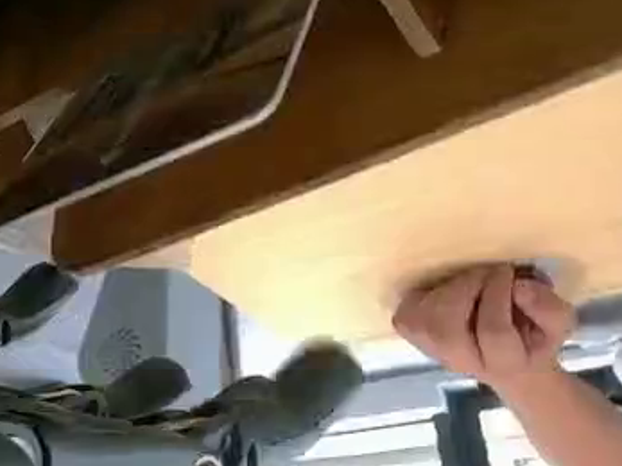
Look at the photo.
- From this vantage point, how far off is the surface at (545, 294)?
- The depth is 21.6 inches.
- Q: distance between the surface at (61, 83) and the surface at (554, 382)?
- Looks like 22.7 inches.
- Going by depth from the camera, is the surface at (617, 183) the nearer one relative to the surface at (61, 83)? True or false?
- false
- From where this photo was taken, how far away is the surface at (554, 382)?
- Roughly 25.6 inches.
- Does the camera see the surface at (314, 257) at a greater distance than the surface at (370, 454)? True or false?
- false
